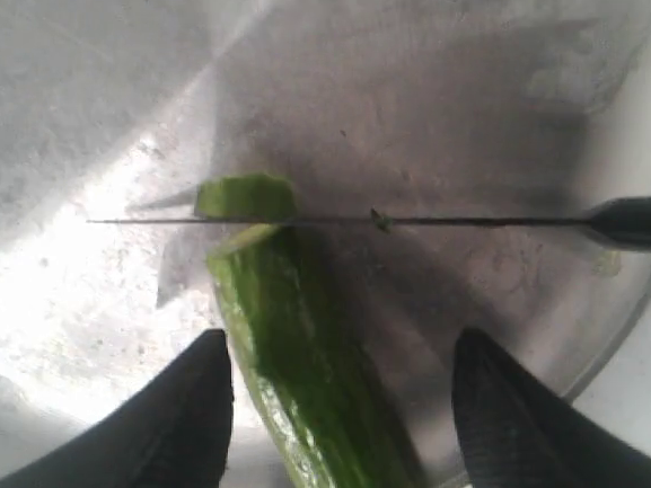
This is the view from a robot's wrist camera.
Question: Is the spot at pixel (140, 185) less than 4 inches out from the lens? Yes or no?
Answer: No

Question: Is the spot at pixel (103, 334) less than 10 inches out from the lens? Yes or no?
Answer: Yes

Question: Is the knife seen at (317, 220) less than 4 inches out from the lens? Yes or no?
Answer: No

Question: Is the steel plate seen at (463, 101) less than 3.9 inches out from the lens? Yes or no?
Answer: No

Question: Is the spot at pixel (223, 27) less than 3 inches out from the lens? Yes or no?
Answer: No

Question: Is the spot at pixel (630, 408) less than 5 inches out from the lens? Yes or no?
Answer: No

